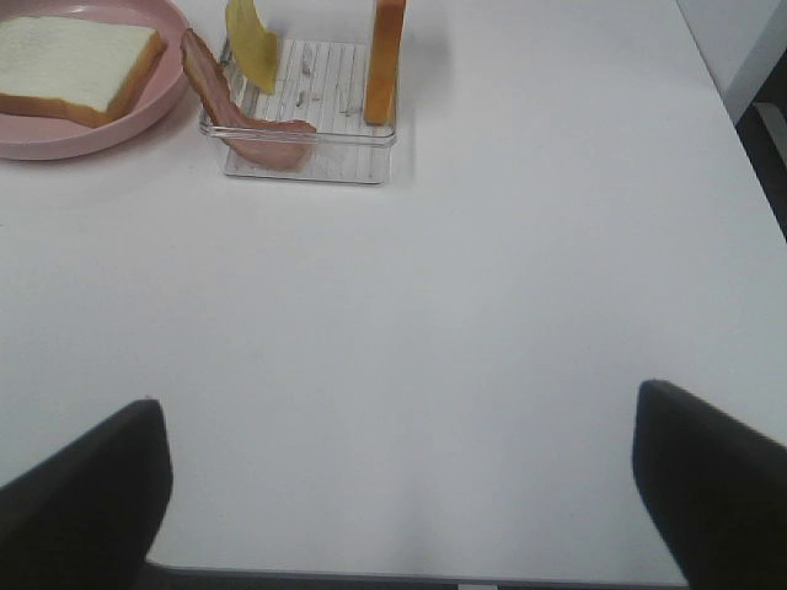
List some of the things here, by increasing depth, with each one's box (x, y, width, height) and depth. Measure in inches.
- bacon strip: [181, 28, 135, 143]; 16.2 in
- pink plate: [0, 0, 188, 160]; 17.7 in
- bread slice: [0, 16, 165, 112]; 18.3 in
- clear plastic tray: [199, 38, 197, 146]; 20.4 in

